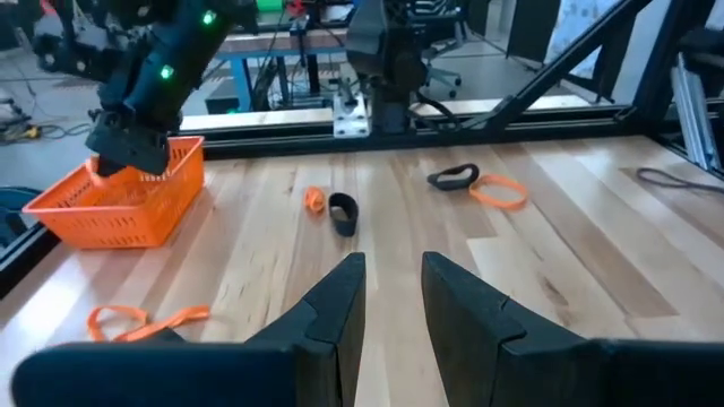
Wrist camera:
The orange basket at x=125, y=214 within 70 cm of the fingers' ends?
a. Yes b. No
a.
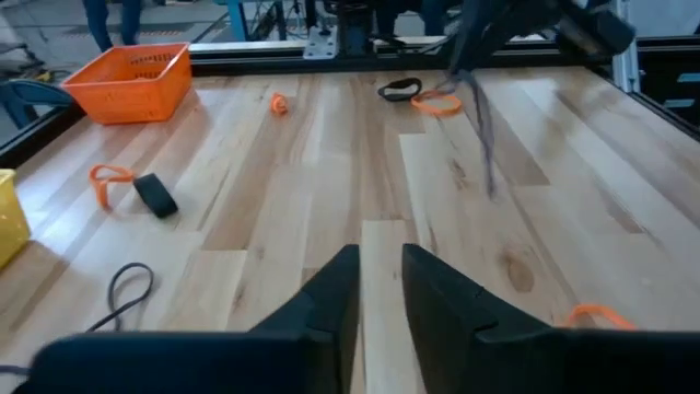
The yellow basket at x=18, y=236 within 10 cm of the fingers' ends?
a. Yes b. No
b.
